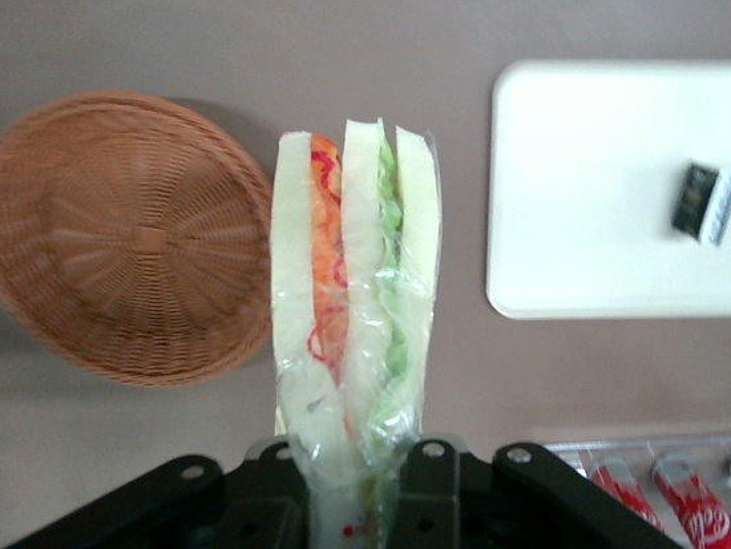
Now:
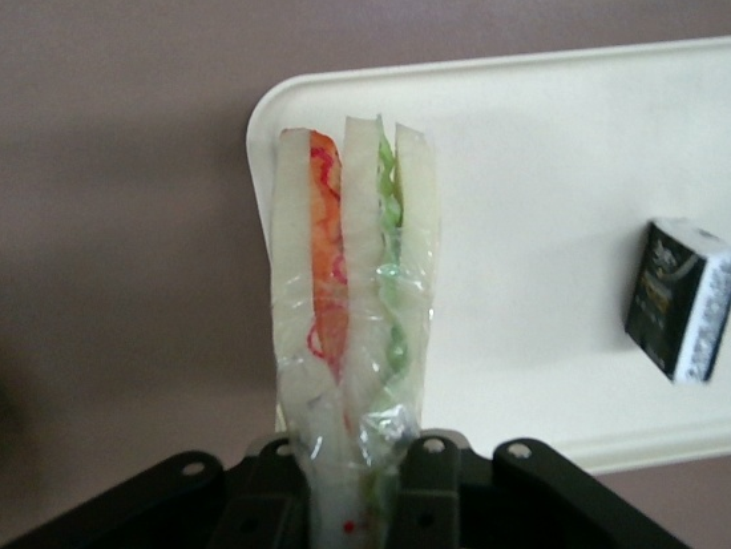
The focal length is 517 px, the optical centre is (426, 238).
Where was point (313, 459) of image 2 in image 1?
moved
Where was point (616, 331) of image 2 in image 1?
[667, 223]
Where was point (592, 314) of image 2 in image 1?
[653, 213]
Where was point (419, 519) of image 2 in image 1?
on the gripper
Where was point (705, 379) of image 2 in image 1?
[716, 243]
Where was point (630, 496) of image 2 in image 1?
[663, 342]
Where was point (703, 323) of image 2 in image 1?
[718, 210]
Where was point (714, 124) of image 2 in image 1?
out of view
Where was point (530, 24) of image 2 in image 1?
[640, 47]
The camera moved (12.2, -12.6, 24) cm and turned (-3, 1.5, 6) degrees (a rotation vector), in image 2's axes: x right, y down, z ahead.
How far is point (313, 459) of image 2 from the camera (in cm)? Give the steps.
Match in image 1: it moved, so can't triangulate
Depth ~ 12.7 cm
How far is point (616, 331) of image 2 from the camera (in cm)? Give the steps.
Match in image 1: (667, 223)
Lens distortion: small
Without the rotation = (667, 223) rotated by (3, -1.5, -6) degrees = (647, 172)
Parallax in y = 172 - 331 = -159 px
Pixels from centre = 172 - 238 = -66 px
Depth = (focal length * move down - pixels from centre * move ahead) / parallax = (517 * (-12.6) - (-66) * 24) / (-159) = (-6514.2 - (-1584)) / (-159) = -4930.2 / (-159) = 31.0 cm
